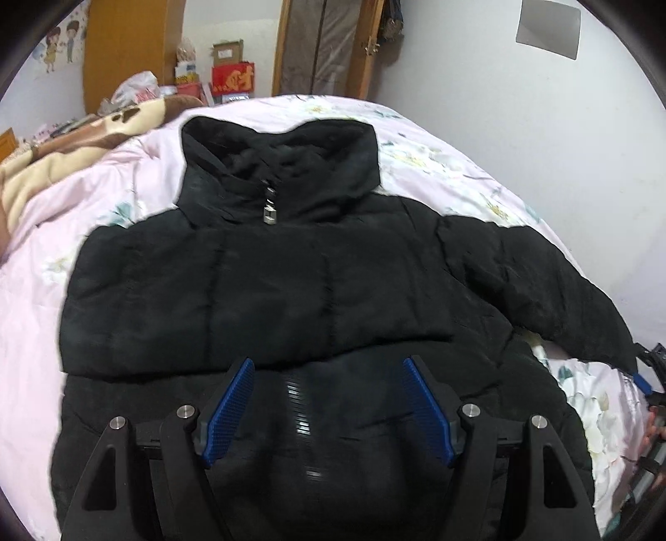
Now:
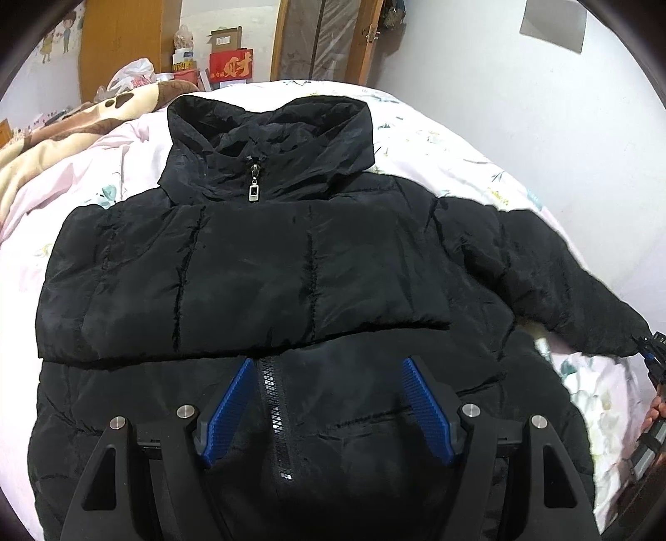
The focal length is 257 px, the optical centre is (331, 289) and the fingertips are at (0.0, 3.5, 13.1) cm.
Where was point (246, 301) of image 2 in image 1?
[272, 320]
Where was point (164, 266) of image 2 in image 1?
[193, 288]
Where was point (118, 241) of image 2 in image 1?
[143, 262]
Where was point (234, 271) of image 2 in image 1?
[260, 292]
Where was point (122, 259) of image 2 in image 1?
[147, 279]
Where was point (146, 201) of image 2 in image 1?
[166, 222]
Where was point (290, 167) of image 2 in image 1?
[303, 190]
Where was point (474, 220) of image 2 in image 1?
[475, 238]
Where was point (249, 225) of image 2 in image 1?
[271, 249]
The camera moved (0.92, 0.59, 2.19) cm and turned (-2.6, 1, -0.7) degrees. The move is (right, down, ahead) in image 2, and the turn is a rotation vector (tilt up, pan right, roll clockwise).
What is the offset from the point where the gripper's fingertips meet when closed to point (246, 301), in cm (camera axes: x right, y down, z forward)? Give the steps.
Match in image 1: (272, 320)
Lens distortion: too large to triangulate
Depth: about 16.8 cm
Right of the camera: about -5.7 cm
Down from the camera: about 0.9 cm
From the fingertips = (right, down, depth) - fingertips = (-5.7, 0.9, 16.8) - (0.0, 3.5, 13.1) = (-5.7, -2.6, 3.7) cm
Between the fingers? no
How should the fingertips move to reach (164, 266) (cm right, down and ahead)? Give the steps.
Match in image 1: (193, 288)
Lens distortion: too large to triangulate
Depth: about 16.4 cm
Right of the camera: about -12.6 cm
Down from the camera: about -1.7 cm
From the fingertips = (right, down, depth) - fingertips = (-12.6, -1.7, 16.4) - (0.0, 3.5, 13.1) = (-12.6, -5.2, 3.3) cm
Between the fingers? no
